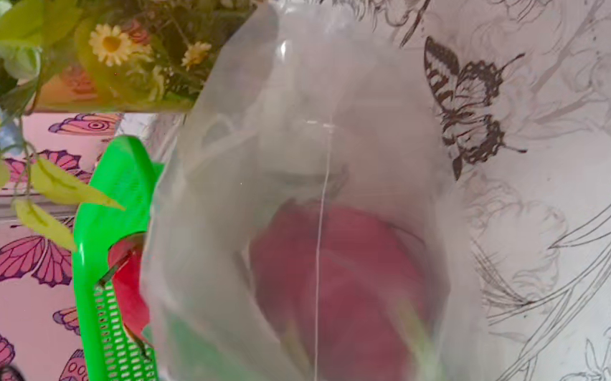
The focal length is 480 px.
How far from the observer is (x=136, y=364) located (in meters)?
0.565

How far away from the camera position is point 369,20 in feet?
1.065

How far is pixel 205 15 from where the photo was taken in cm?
37.5

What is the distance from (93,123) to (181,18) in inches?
19.01

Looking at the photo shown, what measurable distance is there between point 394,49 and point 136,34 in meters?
0.175

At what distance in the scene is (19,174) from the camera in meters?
0.364

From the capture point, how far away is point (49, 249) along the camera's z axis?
94.7 cm

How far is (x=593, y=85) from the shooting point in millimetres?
210

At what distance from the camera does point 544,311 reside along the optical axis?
23.2 centimetres

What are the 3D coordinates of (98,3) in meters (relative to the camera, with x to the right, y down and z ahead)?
(-0.130, -0.111, 0.337)

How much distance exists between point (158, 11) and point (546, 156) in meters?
0.271

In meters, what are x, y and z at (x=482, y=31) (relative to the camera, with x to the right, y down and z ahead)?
(0.097, -0.080, 0.256)

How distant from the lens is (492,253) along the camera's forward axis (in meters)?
0.255

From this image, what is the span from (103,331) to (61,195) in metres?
0.274

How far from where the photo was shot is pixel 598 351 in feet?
0.690

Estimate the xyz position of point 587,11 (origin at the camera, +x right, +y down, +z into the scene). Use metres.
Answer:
(0.130, -0.077, 0.211)

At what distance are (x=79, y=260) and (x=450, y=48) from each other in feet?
1.596
